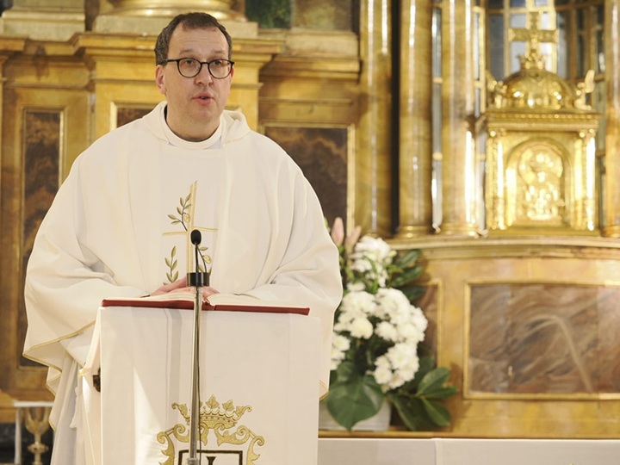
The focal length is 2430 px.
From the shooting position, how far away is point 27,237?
15.9m

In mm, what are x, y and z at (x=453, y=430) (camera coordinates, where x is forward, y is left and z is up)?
(14562, -861, -1187)

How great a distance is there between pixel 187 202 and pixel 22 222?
7.88m

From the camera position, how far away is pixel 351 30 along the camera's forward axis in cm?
1717

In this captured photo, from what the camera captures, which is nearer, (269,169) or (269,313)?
(269,313)

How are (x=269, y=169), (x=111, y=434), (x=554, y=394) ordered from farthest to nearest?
1. (x=554, y=394)
2. (x=269, y=169)
3. (x=111, y=434)

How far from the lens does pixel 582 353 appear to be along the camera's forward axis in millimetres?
14391

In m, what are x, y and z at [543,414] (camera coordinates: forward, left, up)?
(14.34, -1.38, -1.08)

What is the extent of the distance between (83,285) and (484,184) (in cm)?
955

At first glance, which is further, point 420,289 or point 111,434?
point 420,289

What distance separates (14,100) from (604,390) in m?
4.46

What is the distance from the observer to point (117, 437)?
265 inches

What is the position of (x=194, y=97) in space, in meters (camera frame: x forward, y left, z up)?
(7.87, 0.38, 0.44)

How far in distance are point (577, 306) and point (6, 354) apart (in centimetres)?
385

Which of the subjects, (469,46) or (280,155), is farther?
(469,46)

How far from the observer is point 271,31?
667 inches

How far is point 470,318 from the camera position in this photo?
1461 centimetres

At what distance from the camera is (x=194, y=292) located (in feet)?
22.9

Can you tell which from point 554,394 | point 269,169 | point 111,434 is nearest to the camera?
point 111,434

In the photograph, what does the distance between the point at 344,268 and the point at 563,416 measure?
1818mm

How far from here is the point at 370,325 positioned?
46.6 ft

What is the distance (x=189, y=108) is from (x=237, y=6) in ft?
29.4

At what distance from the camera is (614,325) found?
14.5m
